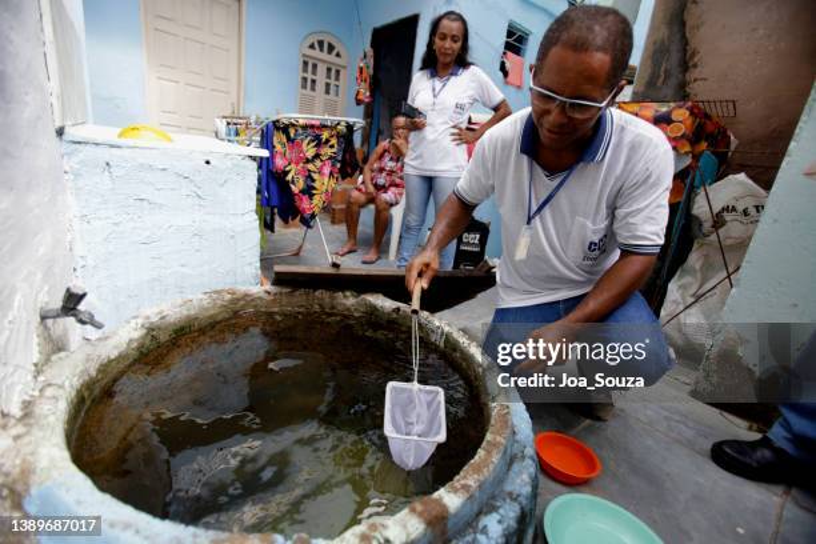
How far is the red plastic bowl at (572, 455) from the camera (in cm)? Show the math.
Edge pixels: (534, 439), (600, 472)
Actual size ≈ 34.1 cm
Apparent size = sqrt((600 - 534)^2 + (472 - 439)^2) = 74 px
Focal length ≈ 410 px
Distance from the camera = focal length * actual size / apparent size = 410 * 34.1 / 74 = 188.9 cm
